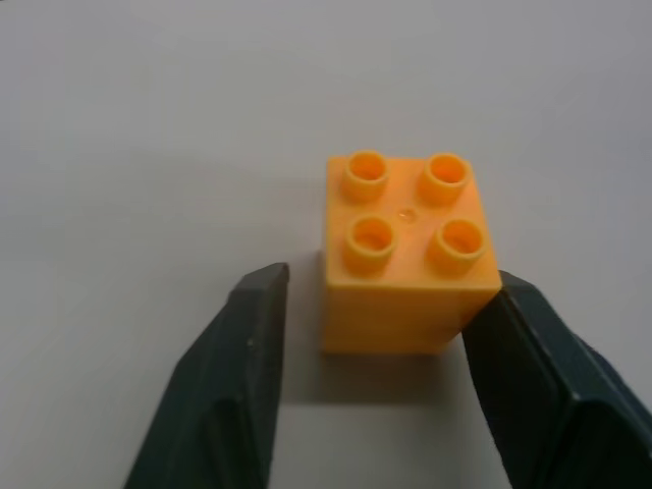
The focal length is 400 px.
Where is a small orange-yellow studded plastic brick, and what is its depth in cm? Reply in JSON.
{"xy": [411, 270], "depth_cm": 7.4}
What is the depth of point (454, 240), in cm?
7.7
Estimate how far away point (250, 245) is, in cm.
10.5
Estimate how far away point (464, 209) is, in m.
0.082
